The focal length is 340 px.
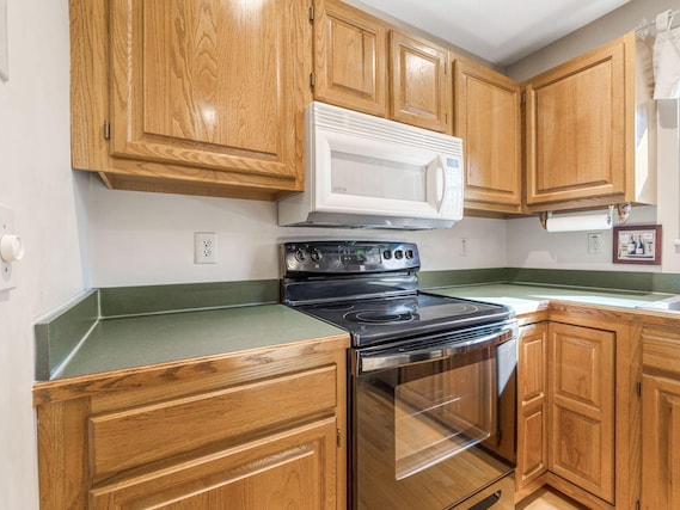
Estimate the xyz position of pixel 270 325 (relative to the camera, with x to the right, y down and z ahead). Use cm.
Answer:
(-22, 23, 111)

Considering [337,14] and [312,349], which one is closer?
[312,349]

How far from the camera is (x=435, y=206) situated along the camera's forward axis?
1.48m

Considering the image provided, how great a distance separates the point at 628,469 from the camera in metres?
1.29

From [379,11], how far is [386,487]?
7.10 feet

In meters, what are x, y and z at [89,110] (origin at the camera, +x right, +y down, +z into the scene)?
(-0.69, -0.40, 0.97)

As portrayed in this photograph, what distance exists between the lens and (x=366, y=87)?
1.40 metres

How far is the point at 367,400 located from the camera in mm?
995

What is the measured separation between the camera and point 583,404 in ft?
4.65

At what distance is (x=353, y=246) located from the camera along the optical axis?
161 centimetres

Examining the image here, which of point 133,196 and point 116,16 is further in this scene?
point 133,196

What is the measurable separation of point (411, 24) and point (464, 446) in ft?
7.02

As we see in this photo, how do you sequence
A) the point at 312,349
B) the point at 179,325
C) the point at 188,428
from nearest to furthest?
1. the point at 188,428
2. the point at 312,349
3. the point at 179,325

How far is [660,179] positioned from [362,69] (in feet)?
5.15

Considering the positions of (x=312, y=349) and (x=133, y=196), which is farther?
(x=133, y=196)

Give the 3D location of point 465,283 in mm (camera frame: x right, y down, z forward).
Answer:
(811, 185, 2142)

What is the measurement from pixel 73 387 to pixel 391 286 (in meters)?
1.30

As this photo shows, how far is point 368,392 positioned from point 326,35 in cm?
129

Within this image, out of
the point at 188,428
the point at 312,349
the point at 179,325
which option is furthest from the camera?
the point at 179,325

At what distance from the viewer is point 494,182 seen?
179cm

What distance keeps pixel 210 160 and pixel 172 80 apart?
249 mm

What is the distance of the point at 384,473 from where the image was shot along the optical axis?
3.36 feet

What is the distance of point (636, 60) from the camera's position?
1498 mm
